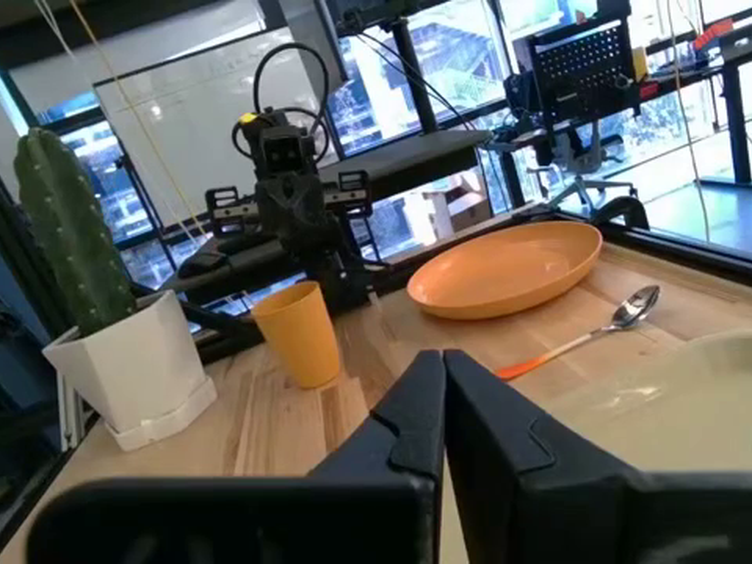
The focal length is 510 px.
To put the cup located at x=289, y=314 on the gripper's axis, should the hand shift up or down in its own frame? down
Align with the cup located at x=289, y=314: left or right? left
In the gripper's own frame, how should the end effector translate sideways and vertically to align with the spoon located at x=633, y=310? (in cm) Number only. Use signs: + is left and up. -21.2, -13.9
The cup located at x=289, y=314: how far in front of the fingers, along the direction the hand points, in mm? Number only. 385
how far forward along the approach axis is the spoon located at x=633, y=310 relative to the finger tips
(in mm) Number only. 346
